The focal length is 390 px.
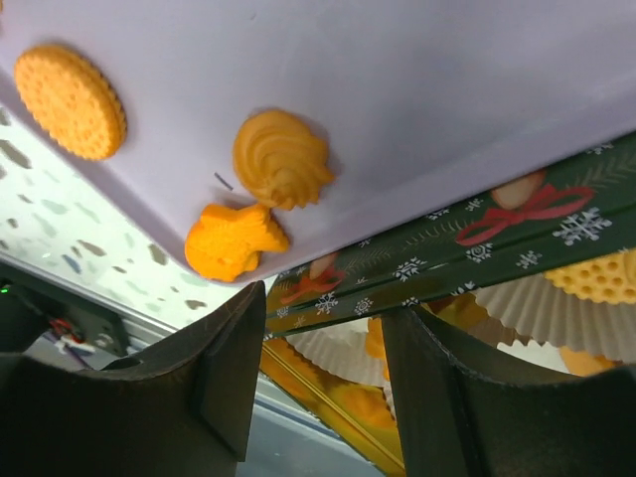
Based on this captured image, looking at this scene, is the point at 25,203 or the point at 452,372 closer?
the point at 452,372

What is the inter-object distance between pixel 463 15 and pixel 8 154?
0.252m

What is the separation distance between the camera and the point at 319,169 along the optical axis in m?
0.143

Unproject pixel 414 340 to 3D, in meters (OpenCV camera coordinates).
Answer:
(0.022, 0.023, 0.095)

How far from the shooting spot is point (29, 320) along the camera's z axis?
1.098 feet

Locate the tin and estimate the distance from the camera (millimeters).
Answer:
(447, 260), 115 millimeters

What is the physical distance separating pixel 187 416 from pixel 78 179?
0.661ft

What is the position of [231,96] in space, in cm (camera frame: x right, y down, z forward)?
(-3.5, -5.5, 14.5)

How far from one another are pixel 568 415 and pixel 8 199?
327mm

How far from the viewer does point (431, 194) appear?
0.139m

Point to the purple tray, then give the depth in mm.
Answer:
(397, 79), 121 mm

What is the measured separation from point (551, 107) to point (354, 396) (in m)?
0.130

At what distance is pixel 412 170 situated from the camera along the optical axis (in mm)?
141

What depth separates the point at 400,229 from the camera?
144 millimetres

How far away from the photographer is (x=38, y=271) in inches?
12.65

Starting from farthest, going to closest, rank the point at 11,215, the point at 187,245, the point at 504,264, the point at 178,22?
the point at 11,215
the point at 187,245
the point at 178,22
the point at 504,264

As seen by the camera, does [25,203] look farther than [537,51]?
Yes

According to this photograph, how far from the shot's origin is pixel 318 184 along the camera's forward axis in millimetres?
148

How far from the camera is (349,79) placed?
12.6 cm
